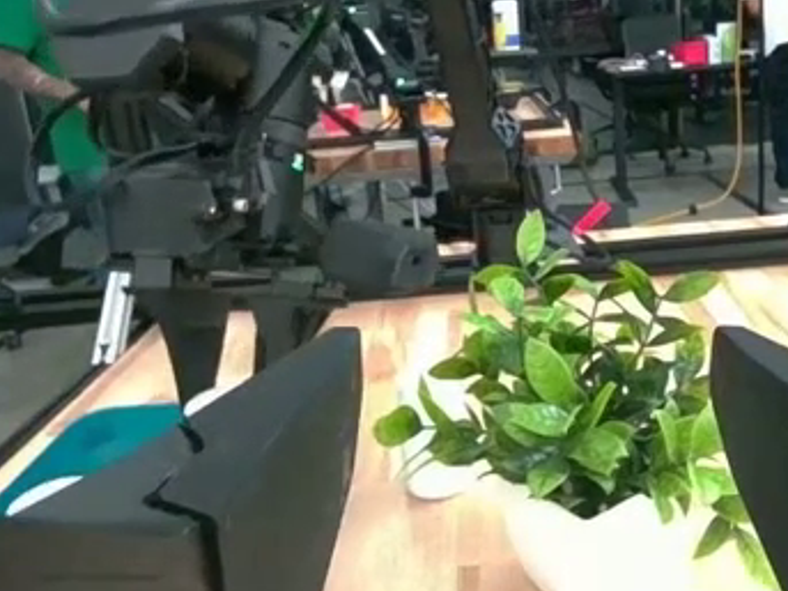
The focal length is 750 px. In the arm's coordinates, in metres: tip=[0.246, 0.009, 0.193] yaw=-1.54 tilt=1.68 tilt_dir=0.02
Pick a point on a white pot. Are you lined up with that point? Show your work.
White pot: pixel (607, 564)
Going straight down, the gripper lands: below the picture
Gap right in the picture ≈ 0.023 m
Gap up in the picture ≈ 0.179 m
Picture right, in the arm's axes = (cos(yaw), sin(yaw)) = (cos(-1.54), sin(-1.54)) = (0.031, -1.000)
Picture up, in the arm's axes = (-sin(yaw), cos(yaw)) = (1.000, 0.031)
Move = gap right × picture right + gap up × picture up = 0.023 × (0.031, -1.000) + 0.179 × (1.000, 0.031) = (0.180, -0.017) m
Target = tip + move = (0.246, 0.009) + (0.180, -0.017) = (0.426, -0.008) m
Distance to move = √(0.180² + (-0.017)²) = 0.181 m
Lined up (within 0.02 m)? 0.181 ≥ 0.02, so no
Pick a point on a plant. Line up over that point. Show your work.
Plant: pixel (586, 426)
Going straight down, the gripper lands: below the picture
Gap right in the picture ≈ 0.018 m
Gap up in the picture ≈ 0.172 m
Picture right, in the arm's axes = (cos(yaw), sin(yaw)) = (cos(-1.54), sin(-1.54)) = (0.031, -1.000)
Picture up, in the arm's axes = (-sin(yaw), cos(yaw)) = (1.000, 0.031)
Move = gap right × picture right + gap up × picture up = 0.018 × (0.031, -1.000) + 0.172 × (1.000, 0.031) = (0.173, -0.013) m
Target = tip + move = (0.246, 0.009) + (0.173, -0.013) = (0.419, -0.004) m
Distance to move = √(0.173² + (-0.013)²) = 0.173 m
Lined up before moving (within 0.02 m)? 0.173 ≥ 0.02, so no
